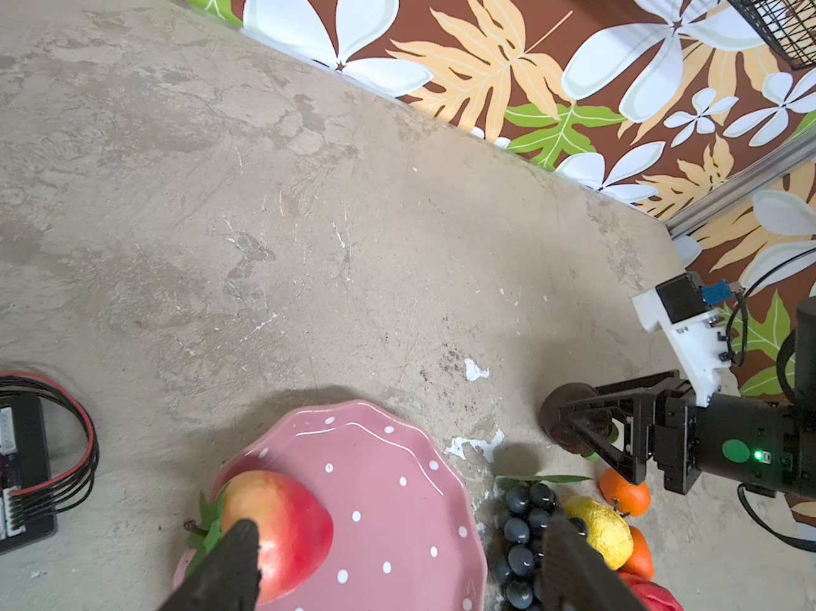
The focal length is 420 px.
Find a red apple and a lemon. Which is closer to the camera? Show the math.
Red apple: pixel (264, 497), depth ≈ 21.2 cm
Lemon: pixel (612, 541), depth ≈ 33.4 cm
Comparison: 21.2 < 33.4
Closer: red apple
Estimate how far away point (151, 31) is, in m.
0.379
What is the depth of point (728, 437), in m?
0.295
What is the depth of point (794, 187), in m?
0.717
